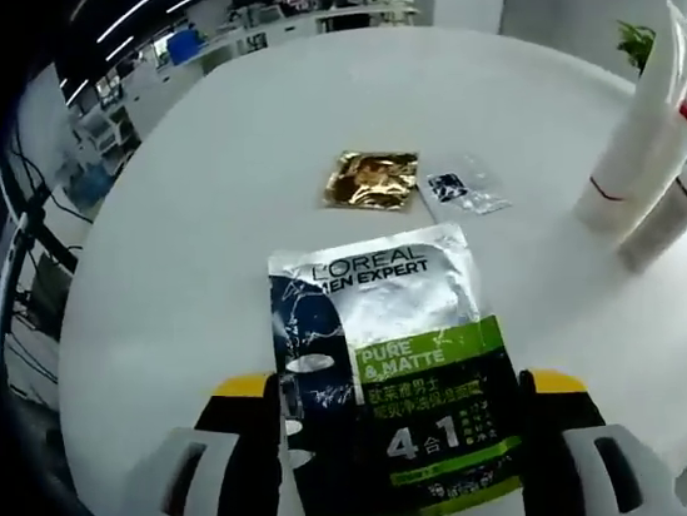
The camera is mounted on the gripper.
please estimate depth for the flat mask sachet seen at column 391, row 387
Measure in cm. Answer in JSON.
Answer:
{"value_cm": 11.4}
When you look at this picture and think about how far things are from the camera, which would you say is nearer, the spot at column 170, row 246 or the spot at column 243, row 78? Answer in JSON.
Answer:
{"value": "spot at column 170, row 246"}
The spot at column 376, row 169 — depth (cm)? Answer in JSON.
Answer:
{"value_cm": 19.8}
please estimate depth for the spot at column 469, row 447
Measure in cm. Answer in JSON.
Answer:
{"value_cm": 8.9}
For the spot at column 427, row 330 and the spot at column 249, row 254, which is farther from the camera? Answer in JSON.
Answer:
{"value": "spot at column 249, row 254"}
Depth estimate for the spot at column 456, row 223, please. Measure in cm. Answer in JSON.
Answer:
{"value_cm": 15.8}
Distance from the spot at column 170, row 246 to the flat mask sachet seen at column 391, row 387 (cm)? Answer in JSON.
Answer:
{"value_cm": 20.8}
